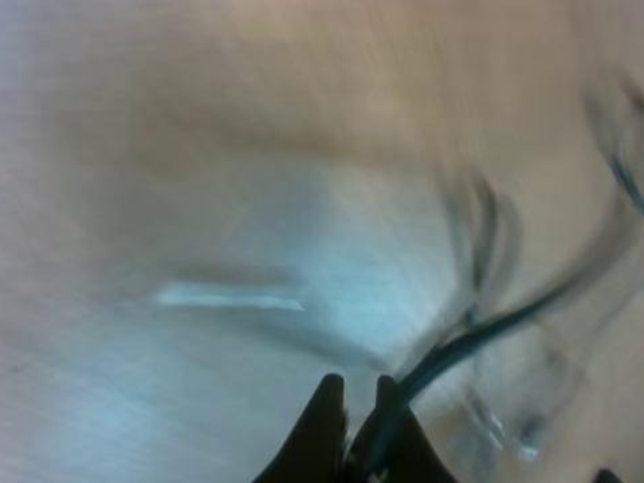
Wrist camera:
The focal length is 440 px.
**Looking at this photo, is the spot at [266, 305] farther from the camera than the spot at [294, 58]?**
yep

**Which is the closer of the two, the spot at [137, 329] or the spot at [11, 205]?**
the spot at [11, 205]

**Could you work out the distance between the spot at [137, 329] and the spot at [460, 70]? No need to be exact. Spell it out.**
one hundred twenty-two millimetres

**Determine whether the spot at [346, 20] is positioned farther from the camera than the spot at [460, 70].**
nope

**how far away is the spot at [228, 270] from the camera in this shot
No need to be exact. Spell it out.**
one hundred thirty-one millimetres

